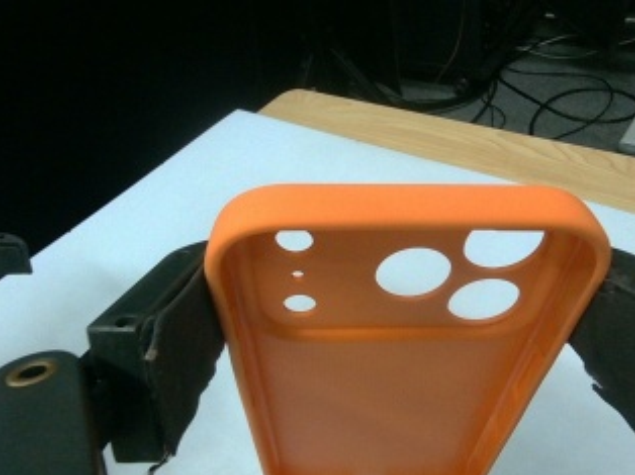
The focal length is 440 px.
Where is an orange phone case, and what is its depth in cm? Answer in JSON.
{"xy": [389, 378], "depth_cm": 10.6}
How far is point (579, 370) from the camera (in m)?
0.258
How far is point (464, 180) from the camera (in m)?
0.392
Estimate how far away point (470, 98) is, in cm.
165.2
